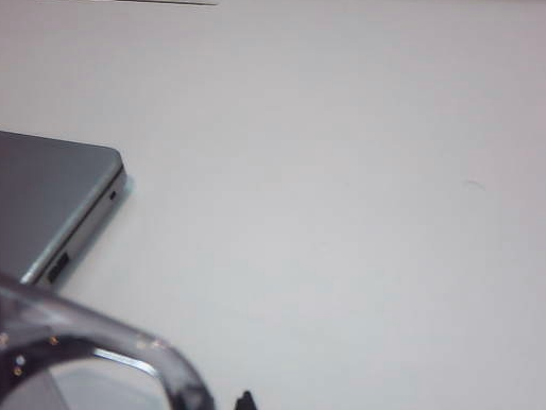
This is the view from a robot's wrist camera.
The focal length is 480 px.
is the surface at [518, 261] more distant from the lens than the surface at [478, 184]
No

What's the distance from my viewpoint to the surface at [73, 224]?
Close to 201 millimeters.

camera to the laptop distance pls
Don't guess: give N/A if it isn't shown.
Depth: 212 millimeters.

